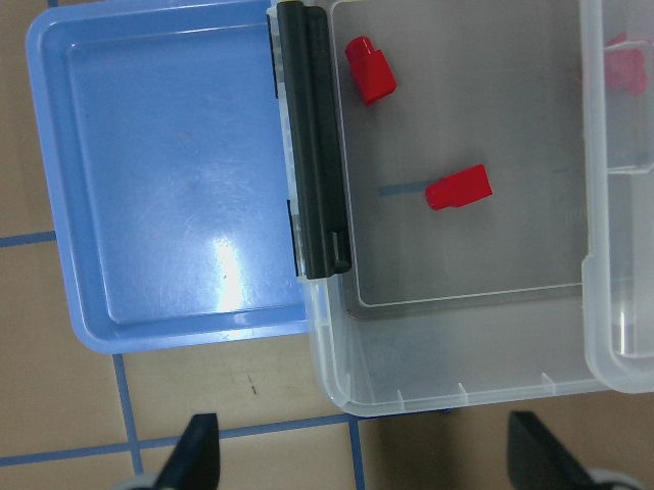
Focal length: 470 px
The real-world length of the red block comes to approximately 5.9 centimetres.
The breadth of the red block is about 3.1 centimetres.
Along the camera's viewing axis, the blue tray is 47.8 centimetres out.
From the lens, the red block is about 44.7 centimetres away.
